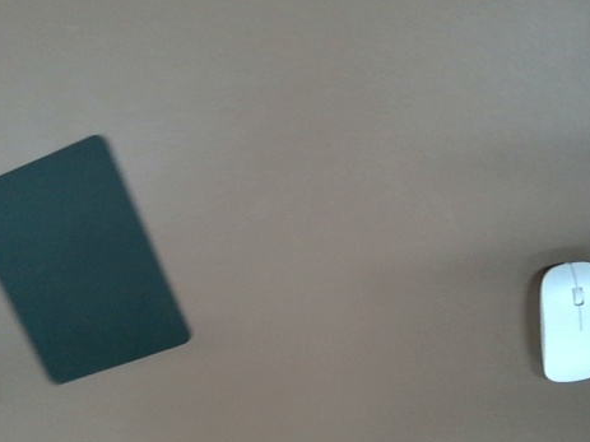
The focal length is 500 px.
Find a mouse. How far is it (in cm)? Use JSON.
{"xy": [575, 320], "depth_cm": 42.3}
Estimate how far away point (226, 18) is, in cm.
40.1
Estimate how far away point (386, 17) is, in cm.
39.1
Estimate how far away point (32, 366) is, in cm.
50.4
